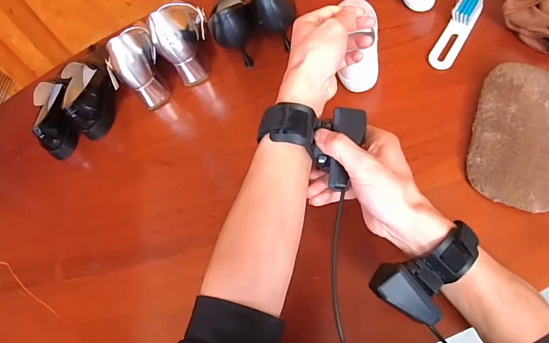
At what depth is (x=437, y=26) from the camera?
0.49 metres

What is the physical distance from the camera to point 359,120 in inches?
12.11

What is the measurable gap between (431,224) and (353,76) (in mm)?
259

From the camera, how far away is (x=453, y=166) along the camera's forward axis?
0.39 meters

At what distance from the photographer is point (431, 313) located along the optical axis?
0.27 metres

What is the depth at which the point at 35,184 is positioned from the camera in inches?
23.12

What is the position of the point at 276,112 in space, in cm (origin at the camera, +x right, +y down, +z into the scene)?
(0.1, -4.6, 28.4)

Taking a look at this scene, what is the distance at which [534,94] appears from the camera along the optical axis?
36.1cm

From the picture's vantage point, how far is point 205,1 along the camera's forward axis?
0.64m

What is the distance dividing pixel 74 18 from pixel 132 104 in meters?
1.56

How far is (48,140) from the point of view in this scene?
55.5 cm

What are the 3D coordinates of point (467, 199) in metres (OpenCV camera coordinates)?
(0.217, 0.035, 0.369)

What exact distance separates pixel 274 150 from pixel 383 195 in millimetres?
92

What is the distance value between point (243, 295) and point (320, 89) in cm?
18.0

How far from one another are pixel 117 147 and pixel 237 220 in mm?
439

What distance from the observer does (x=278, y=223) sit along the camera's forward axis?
0.912 feet

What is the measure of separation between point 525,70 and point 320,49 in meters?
0.29

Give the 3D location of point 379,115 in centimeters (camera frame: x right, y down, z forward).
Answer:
(13.6, -7.1, 45.3)
